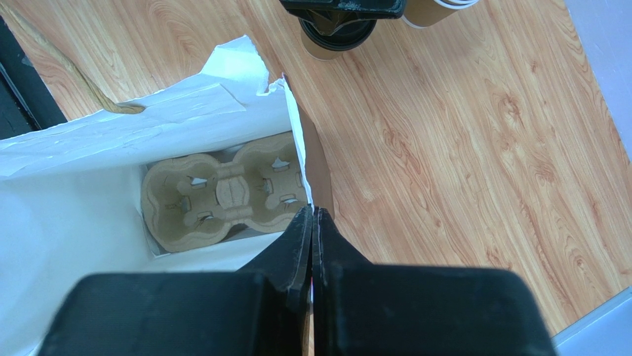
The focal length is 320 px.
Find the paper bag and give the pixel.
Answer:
[74, 149]

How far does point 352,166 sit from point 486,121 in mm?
216

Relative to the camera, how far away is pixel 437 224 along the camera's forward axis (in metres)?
0.471

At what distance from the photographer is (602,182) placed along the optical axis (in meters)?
0.506

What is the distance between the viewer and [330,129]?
1.449 feet

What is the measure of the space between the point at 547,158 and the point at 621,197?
5.94 inches

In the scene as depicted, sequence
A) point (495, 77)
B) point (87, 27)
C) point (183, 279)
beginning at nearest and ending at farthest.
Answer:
point (183, 279), point (87, 27), point (495, 77)

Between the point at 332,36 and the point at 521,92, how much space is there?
0.330m

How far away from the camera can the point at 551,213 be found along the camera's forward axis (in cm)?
49.6

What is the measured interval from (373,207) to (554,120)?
1.046 ft

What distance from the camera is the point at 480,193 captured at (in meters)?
0.478

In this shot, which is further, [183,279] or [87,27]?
[87,27]

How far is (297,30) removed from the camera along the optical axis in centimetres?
42.8

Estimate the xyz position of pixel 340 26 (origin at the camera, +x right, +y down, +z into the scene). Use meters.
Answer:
(0.027, -0.143, 0.302)

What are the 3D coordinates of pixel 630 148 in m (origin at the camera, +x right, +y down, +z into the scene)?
(0.507, -0.046, 0.503)

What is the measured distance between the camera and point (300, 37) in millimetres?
429

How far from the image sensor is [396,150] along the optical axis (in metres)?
0.456

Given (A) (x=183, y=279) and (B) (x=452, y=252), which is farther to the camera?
(B) (x=452, y=252)
